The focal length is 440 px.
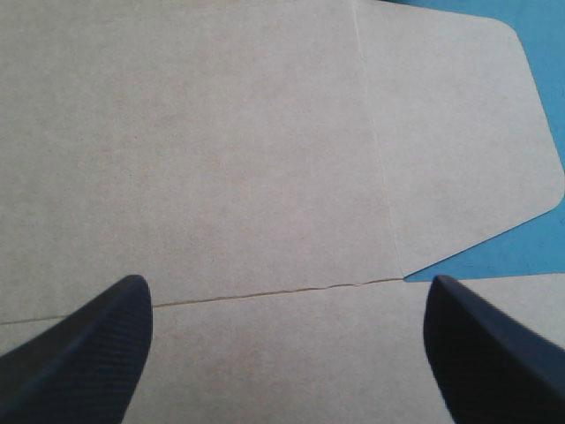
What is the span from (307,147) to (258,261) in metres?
0.07

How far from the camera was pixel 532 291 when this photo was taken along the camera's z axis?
0.723 ft

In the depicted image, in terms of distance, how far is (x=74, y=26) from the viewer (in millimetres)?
289

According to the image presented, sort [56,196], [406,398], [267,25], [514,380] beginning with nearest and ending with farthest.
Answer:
[514,380] → [406,398] → [56,196] → [267,25]

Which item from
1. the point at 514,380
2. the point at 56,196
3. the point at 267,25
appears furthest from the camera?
the point at 267,25

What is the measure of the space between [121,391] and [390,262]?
15.5 cm

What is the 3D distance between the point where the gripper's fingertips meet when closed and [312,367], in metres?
0.10

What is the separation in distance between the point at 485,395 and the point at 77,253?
0.684 feet

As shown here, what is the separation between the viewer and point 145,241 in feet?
0.77

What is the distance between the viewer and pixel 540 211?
0.768ft

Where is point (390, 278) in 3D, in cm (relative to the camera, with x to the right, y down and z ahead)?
(5.6, 4.5, 22.4)

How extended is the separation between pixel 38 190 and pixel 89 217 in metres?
0.04

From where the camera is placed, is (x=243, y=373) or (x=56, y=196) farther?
(x=56, y=196)

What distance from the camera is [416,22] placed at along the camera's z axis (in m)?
0.28

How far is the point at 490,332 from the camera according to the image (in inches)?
3.50

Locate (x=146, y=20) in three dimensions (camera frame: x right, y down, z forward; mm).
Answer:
(-89, -112, 289)

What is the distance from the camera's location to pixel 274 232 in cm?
23.4

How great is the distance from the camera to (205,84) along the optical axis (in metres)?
0.27

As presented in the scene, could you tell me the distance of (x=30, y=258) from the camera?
0.23 m

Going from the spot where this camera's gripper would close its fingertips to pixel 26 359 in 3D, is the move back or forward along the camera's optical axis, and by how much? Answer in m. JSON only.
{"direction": "back", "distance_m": 0.044}

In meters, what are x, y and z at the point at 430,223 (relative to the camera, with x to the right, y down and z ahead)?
(0.079, 0.017, 0.233)

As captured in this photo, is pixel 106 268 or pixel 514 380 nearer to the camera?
pixel 514 380

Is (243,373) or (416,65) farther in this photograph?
(416,65)

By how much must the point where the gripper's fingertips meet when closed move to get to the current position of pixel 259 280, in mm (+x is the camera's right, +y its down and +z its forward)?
(-13, 14, 103)

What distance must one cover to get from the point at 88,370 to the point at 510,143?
241 millimetres

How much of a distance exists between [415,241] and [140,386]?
0.15 meters

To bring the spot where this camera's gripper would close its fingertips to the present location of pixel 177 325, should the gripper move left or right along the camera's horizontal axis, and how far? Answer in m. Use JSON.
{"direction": "left", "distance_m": 0.053}
